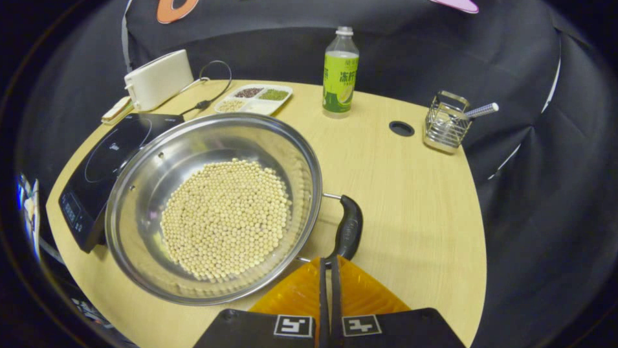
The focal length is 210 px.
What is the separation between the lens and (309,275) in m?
0.12

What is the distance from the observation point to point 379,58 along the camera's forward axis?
0.51m

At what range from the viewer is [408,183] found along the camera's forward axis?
0.976 feet

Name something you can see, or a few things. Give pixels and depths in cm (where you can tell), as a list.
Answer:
- black induction cooktop (103, 165)
- white toaster (159, 78)
- wire basket (447, 122)
- pot (213, 207): 25.1 cm
- green label (340, 71): 33.7 cm

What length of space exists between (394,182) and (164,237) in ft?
1.12

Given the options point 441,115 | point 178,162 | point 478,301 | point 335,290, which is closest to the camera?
point 335,290

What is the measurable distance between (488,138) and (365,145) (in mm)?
612

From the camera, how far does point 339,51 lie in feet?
1.03

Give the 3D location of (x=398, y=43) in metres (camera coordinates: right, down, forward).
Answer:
(0.247, -0.433, 0.451)

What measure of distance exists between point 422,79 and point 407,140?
0.33 m

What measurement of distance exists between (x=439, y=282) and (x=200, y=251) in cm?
29.0

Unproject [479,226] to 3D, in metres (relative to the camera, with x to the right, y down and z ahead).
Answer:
(0.262, 0.091, 0.233)

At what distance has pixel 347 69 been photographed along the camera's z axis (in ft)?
1.09

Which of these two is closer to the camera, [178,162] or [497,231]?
[178,162]

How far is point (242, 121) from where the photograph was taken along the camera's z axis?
27.8cm

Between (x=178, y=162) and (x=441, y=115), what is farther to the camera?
(x=441, y=115)

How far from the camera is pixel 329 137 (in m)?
0.38

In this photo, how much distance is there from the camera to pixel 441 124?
0.32 meters
